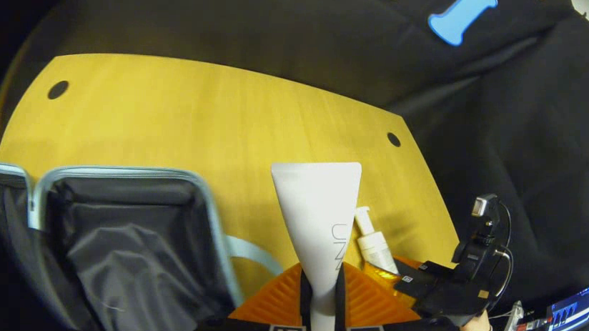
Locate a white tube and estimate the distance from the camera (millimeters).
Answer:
(318, 229), 112 millimeters

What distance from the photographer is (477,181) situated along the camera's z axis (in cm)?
65.6

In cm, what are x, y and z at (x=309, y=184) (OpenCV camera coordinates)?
(0.7, 1.0, 11.2)

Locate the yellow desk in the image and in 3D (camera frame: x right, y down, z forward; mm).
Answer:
[193, 114], at (-201, -111, 409)

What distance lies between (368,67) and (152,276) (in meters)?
0.685

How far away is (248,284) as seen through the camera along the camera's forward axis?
270 millimetres

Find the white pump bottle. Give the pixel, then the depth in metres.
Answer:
(375,246), 0.338 metres

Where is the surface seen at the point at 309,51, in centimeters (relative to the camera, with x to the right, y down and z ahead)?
(2.6, -31.2, 49.1)

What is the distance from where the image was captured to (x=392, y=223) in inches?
17.98

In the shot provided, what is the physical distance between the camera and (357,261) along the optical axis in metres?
0.354

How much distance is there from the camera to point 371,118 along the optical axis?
0.703 m

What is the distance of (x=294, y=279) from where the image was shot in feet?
0.380

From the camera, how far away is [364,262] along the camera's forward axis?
0.344 metres

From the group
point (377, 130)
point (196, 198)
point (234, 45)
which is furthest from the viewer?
point (377, 130)

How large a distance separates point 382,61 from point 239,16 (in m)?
0.396

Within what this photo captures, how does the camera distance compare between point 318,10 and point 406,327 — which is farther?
point 318,10

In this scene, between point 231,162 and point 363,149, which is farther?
point 363,149

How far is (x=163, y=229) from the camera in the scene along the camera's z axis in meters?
0.249

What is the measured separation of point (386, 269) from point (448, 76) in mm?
704

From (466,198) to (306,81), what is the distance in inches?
30.46
